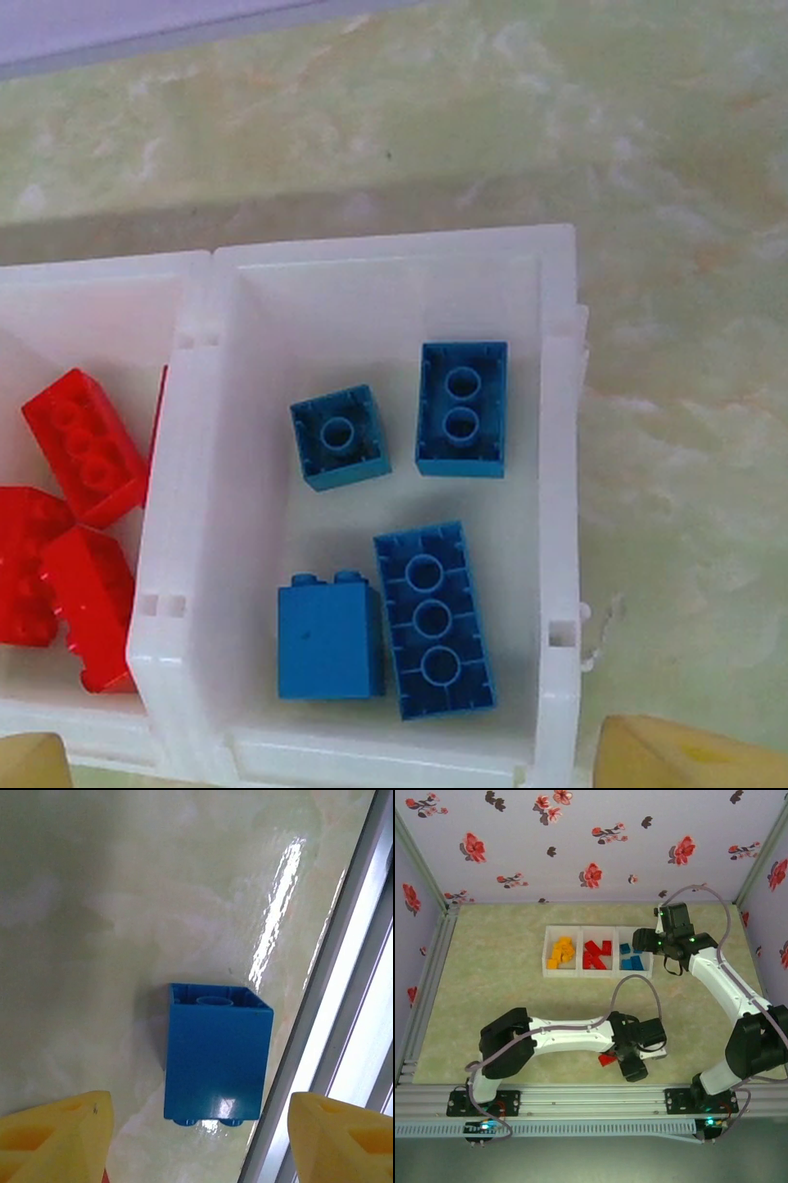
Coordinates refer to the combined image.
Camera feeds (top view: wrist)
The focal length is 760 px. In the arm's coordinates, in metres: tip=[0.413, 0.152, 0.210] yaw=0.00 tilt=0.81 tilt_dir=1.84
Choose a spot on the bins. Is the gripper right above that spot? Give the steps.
Bins: at (186, 485)
Going straight down, the gripper lands at: (469, 740)
Error right in the image ≈ -0.077 m
Error up in the image ≈ 0.079 m
Image right, in the arm's axes = (cos(yaw), sin(yaw)) = (cos(0.00), sin(0.00)) = (1.000, 0.000)
Image up, in the arm's axes = (-sin(yaw), cos(yaw)) = (0.000, 1.000)
Move = error right × image right + error up × image up = -0.077 × (1.000, 0.000) + 0.079 × (0.000, 1.000) = (-0.077, 0.079) m
Goal = tip + move = (0.413, 0.152) + (-0.077, 0.079) = (0.336, 0.231) m
Distance to move = √((-0.077)² + 0.079²) = 0.110 m
Lined up (within 0.02 m)? 0.110 ≥ 0.02, so no
